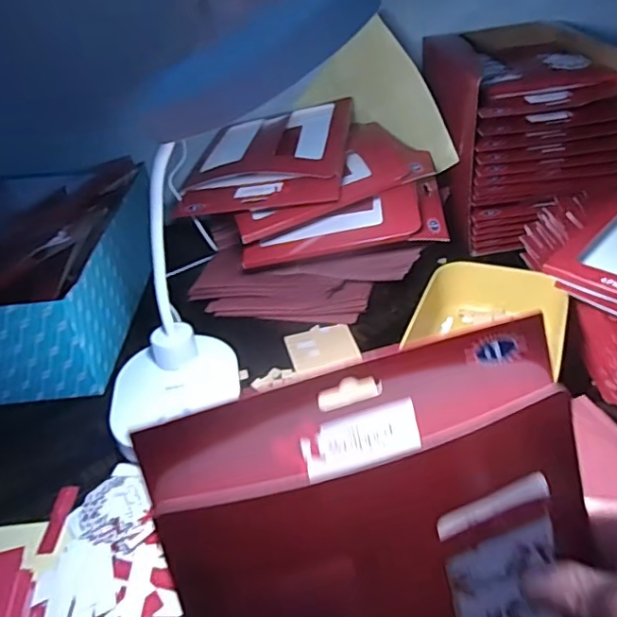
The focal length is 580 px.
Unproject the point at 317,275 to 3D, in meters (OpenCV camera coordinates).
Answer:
(0.011, -0.041, 0.705)

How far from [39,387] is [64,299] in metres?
0.11

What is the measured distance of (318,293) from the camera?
0.69 meters

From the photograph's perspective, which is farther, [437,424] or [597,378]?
[597,378]

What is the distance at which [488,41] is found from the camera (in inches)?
33.13

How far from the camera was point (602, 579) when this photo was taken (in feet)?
0.90

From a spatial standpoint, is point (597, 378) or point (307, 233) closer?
point (597, 378)

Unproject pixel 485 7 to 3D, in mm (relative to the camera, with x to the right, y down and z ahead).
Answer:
(304, -519, 962)

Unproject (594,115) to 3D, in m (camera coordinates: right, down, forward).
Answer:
(0.352, -0.237, 0.686)

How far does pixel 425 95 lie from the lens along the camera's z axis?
72.5 centimetres

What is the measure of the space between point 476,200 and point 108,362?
47.3 centimetres

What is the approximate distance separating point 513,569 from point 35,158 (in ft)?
2.33

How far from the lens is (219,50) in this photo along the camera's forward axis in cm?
81.3

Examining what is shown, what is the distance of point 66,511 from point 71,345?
0.15 meters

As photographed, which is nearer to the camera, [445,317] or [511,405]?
[511,405]

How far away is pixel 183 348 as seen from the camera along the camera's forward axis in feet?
1.97

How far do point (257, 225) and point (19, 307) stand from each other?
258 millimetres

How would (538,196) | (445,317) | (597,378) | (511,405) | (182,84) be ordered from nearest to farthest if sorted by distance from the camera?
1. (511,405)
2. (597,378)
3. (445,317)
4. (538,196)
5. (182,84)

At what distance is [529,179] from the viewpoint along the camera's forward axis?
71.1 cm

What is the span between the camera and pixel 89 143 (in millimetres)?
780

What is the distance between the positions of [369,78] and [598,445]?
54.3 cm

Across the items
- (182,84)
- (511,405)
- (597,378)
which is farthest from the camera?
(182,84)

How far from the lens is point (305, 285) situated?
70.4 cm
